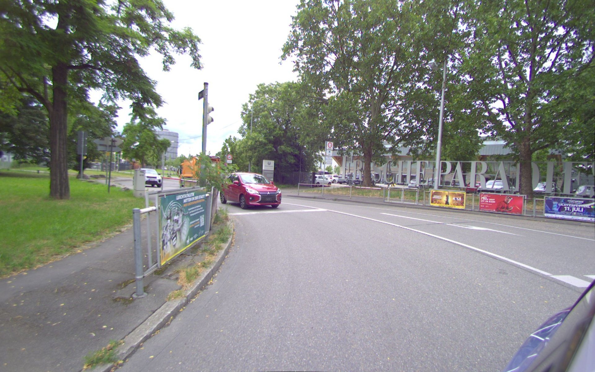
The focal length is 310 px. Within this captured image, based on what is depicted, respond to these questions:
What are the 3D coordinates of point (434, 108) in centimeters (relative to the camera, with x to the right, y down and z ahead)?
(1197, -599, 2606)

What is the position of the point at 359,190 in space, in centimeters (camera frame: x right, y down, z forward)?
(554, 65, 2584)

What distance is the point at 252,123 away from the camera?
122 feet

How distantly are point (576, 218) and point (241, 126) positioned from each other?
3423 centimetres

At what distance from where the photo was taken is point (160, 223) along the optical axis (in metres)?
3.93

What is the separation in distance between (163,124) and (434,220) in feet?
195

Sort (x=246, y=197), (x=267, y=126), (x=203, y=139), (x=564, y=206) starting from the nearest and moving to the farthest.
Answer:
(x=203, y=139)
(x=246, y=197)
(x=564, y=206)
(x=267, y=126)

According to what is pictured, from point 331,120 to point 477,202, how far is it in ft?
41.2

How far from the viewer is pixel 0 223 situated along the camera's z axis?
18.5 feet

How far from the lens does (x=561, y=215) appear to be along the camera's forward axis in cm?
1377

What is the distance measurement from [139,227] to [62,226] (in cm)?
341

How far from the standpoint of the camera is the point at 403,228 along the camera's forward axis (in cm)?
869

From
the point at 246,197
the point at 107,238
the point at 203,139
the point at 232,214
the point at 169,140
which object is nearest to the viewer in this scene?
the point at 107,238

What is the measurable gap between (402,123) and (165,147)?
159 feet

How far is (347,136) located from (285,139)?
1472 centimetres

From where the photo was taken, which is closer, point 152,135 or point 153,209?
point 153,209

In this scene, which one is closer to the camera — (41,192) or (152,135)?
(41,192)

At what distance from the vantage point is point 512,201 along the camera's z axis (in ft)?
49.4

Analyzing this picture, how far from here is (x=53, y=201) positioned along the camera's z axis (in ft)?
30.0

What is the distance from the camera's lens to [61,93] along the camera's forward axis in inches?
390

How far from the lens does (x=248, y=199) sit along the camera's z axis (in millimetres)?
12274

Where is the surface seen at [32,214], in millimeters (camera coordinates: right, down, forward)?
(-5751, 677, 6776)

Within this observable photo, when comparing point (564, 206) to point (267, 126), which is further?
point (267, 126)
